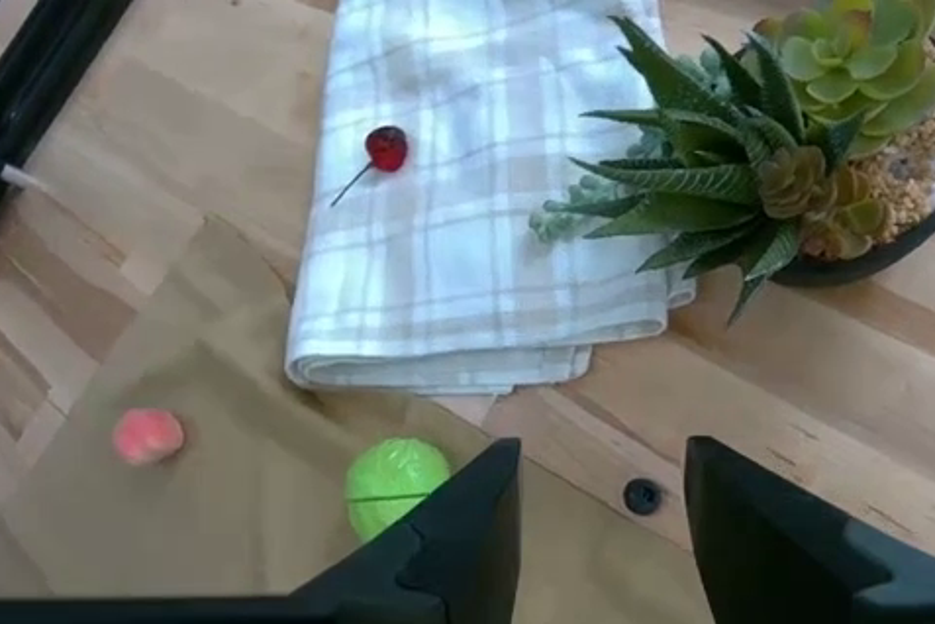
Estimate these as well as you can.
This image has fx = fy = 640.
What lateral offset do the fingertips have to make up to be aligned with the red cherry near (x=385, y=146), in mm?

97mm to the left.

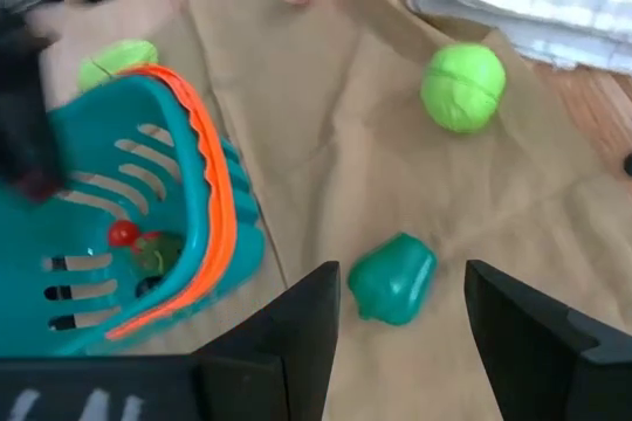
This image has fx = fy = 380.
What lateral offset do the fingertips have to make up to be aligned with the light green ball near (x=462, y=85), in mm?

44mm to the right.

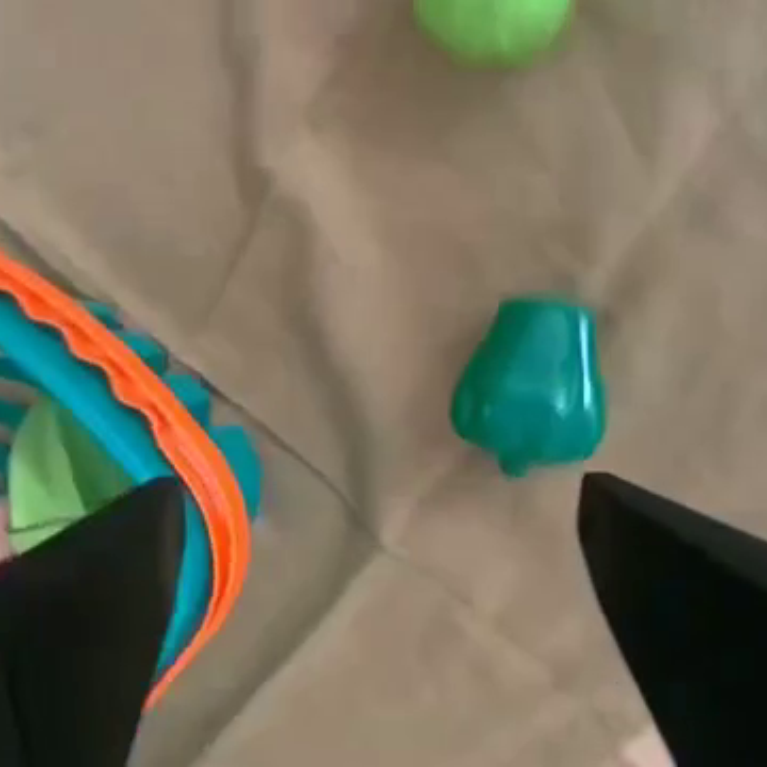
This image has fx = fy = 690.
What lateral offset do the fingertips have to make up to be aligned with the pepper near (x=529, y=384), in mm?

50mm to the right.

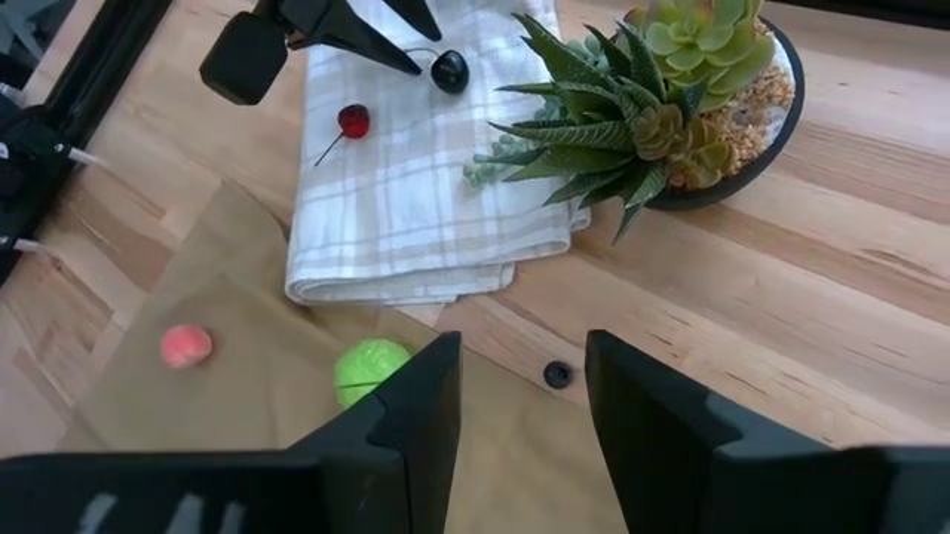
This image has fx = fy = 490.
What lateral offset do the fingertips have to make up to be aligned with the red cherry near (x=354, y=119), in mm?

100mm to the left.

